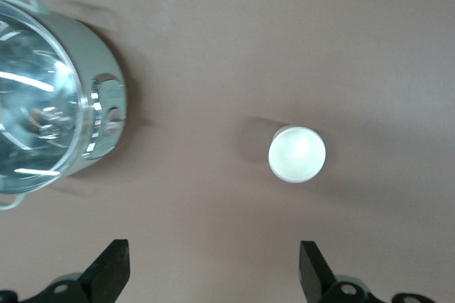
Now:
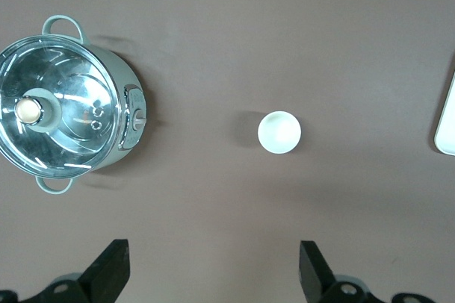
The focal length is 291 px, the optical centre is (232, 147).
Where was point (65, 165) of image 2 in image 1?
[16, 171]
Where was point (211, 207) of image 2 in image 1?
[202, 228]
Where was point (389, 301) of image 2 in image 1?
on the gripper
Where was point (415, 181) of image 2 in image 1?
[454, 221]
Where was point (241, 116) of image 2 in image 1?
[248, 123]
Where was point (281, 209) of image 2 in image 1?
[286, 238]
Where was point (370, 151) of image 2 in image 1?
[404, 180]
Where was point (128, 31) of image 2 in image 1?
out of view
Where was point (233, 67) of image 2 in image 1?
[244, 59]
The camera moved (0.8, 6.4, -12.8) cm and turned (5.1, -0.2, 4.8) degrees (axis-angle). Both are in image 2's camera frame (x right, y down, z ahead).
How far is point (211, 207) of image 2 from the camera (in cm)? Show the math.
In image 1: (202, 228)
Lens distortion: small
With the camera's turn undone = (202, 228) rotated by (-5.1, 0.2, -4.8) degrees = (210, 259)
Shift in y = 259 - 207 = 52 px
Pixels from centre = 259 - 147 = 112 px
Depth = (focal length × move down - pixels from centre × move ahead) / shift = (291 × 6.4 - 112 × (-12.8)) / 52 = (1862.4 - (-1433.6)) / 52 = 3296 / 52 = 63.4 cm
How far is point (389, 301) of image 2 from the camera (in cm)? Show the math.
In image 1: it moves with the camera, so can't triangulate
Depth by eye ≈ 64.1 cm
